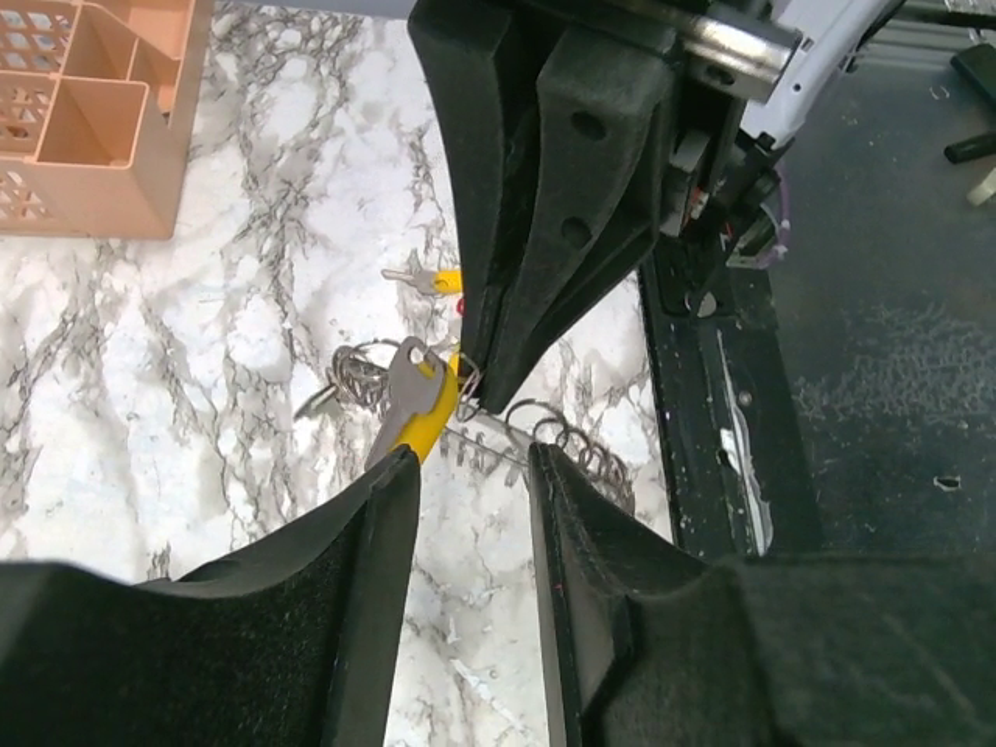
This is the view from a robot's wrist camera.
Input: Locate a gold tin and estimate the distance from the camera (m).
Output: Not in frame.
